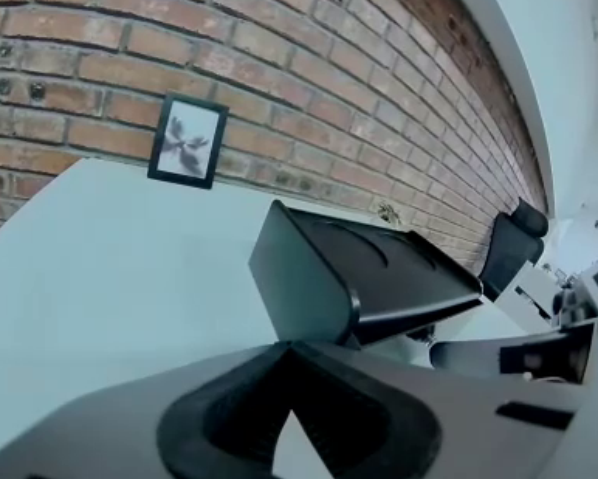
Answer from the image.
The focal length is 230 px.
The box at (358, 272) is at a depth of 0.182 m.
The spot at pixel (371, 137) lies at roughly 0.531 m from the camera.
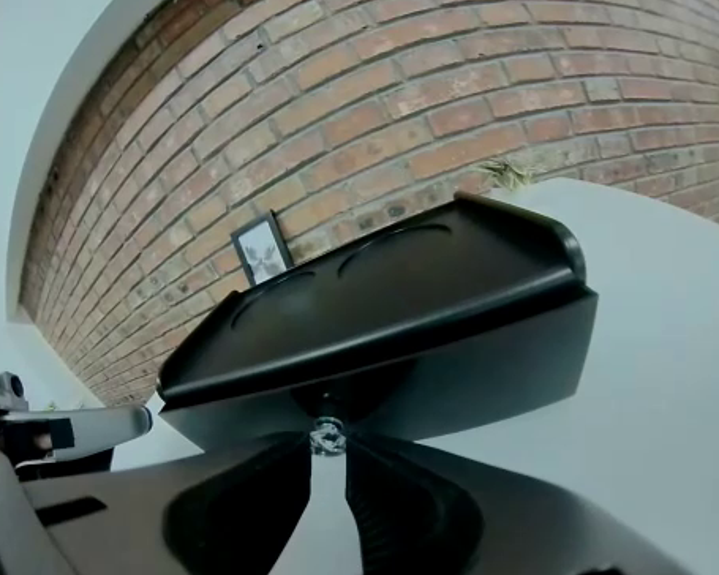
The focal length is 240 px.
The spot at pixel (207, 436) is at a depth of 0.126 m.
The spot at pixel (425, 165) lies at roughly 0.411 m from the camera.
